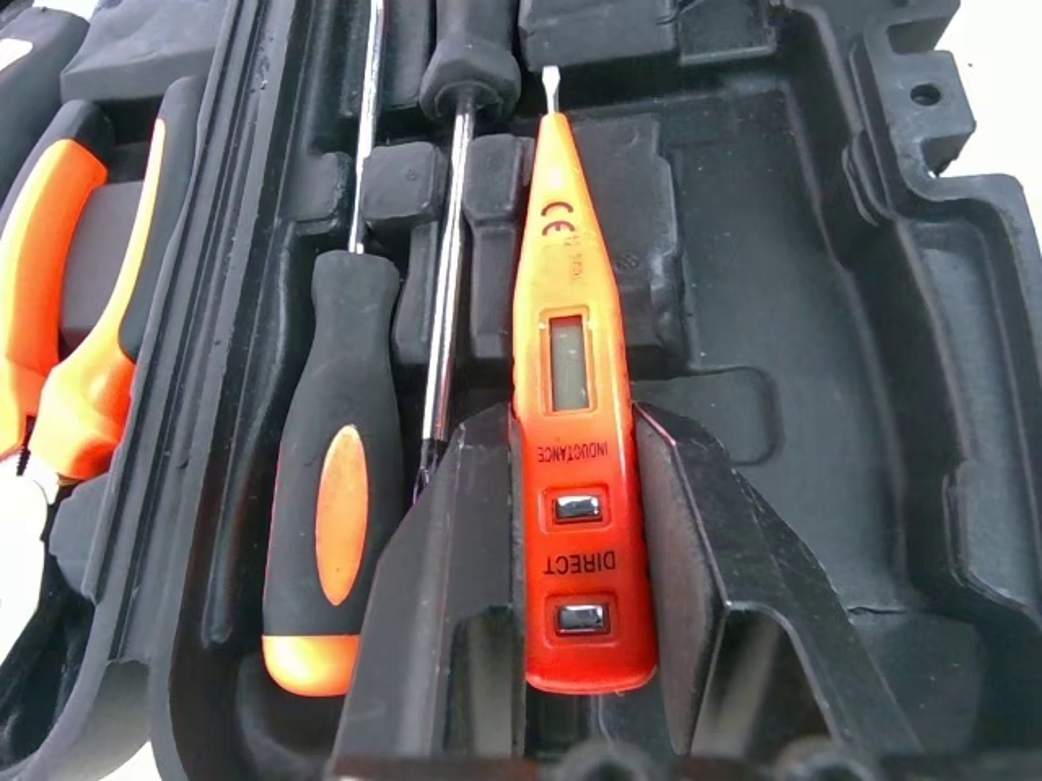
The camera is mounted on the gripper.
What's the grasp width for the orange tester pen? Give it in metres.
0.016 metres
